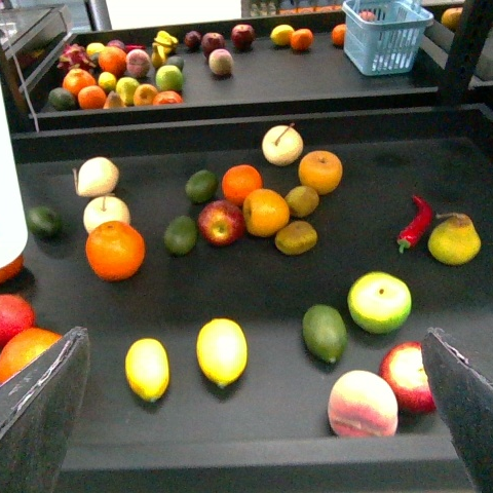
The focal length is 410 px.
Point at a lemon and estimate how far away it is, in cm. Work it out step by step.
Pixel: (222, 351)
Edge pixels: (221, 318), (221, 387)
Apparent size = 387 - 318 = 69 px
Real size ≈ 9.2 cm
Distance from the camera = focal length * real size / apparent size = 410 * 9.2 / 69 = 54.7 cm
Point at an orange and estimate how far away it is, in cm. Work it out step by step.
Pixel: (114, 245)
Edge pixels: (93, 229), (136, 271)
Apparent size = sqrt((136 - 93)^2 + (271 - 229)^2) = 60 px
Real size ≈ 9.7 cm
Distance from the camera = focal length * real size / apparent size = 410 * 9.7 / 60 = 66.3 cm
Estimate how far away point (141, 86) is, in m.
1.211
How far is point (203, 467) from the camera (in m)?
0.418
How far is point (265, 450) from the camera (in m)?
0.425
